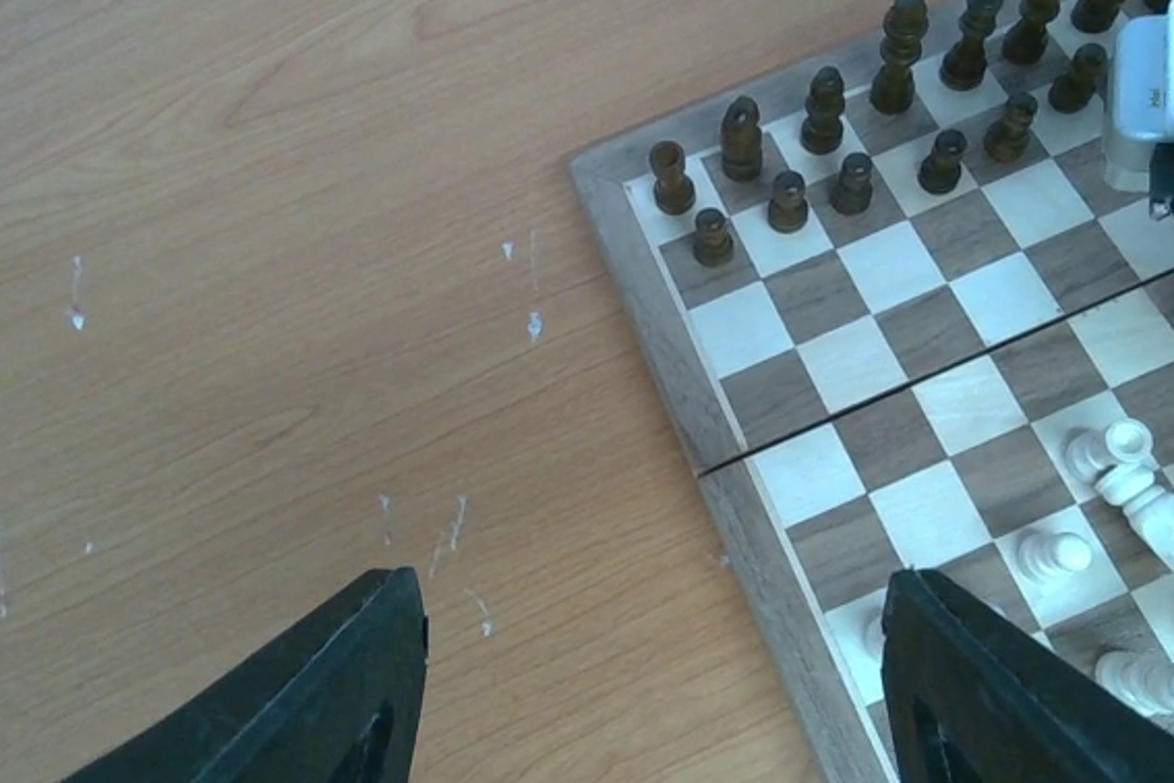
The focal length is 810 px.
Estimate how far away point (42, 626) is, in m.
0.32
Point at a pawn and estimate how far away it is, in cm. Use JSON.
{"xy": [1073, 90], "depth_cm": 30.7}
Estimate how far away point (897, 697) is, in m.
0.09
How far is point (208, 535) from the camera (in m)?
0.33
